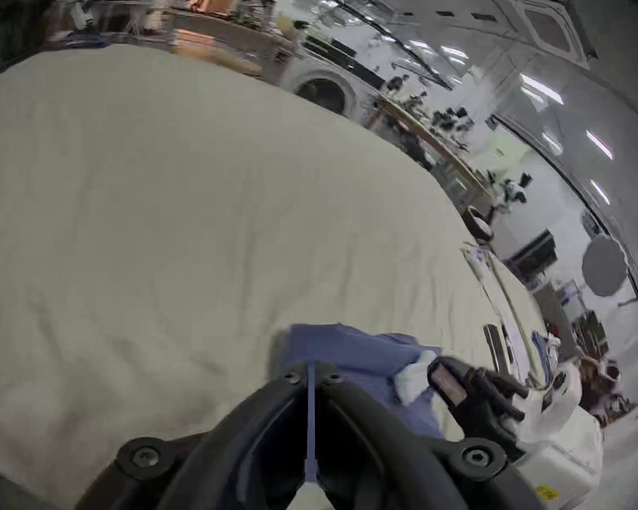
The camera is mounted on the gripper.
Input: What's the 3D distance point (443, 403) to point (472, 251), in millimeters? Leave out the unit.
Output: 572
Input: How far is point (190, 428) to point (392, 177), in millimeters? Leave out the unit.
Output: 802
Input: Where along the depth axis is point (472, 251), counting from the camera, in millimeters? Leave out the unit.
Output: 698
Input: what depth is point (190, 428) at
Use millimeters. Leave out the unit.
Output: 134
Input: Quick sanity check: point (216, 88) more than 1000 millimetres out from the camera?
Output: no
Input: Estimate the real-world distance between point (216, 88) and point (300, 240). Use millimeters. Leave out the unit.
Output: 540
